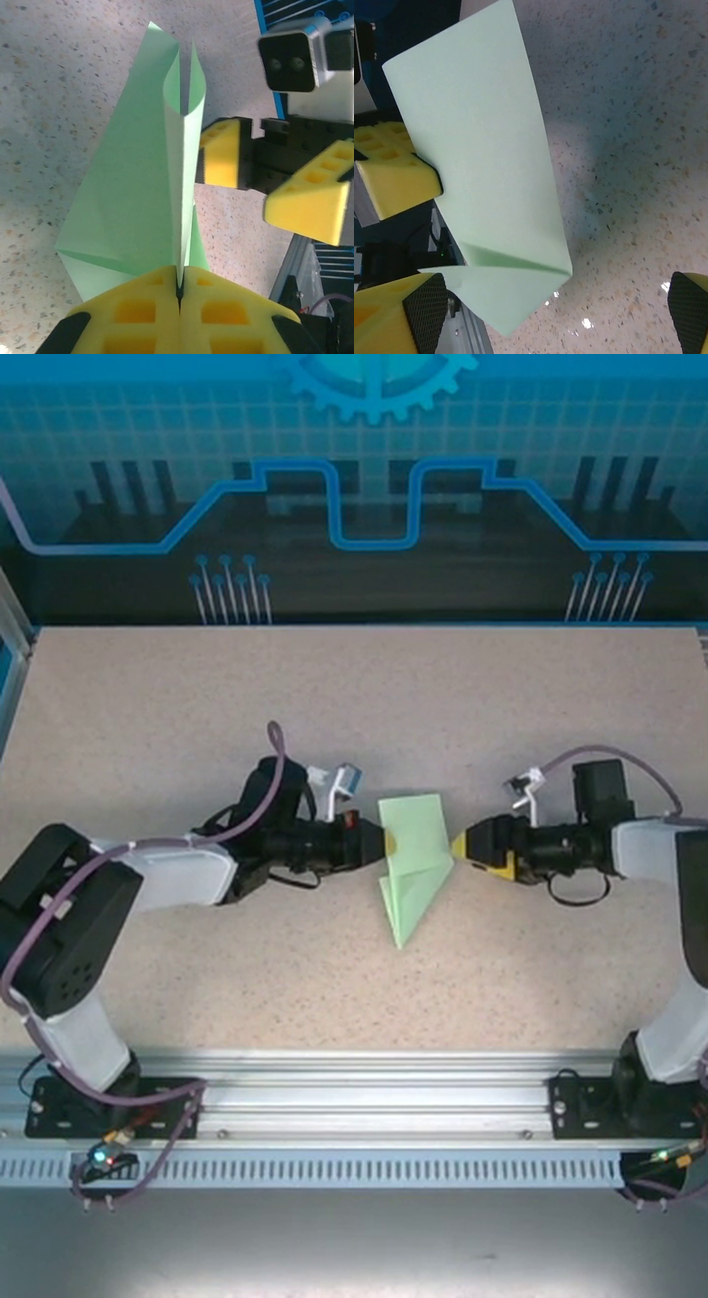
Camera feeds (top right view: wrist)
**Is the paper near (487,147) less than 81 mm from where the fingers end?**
Yes.

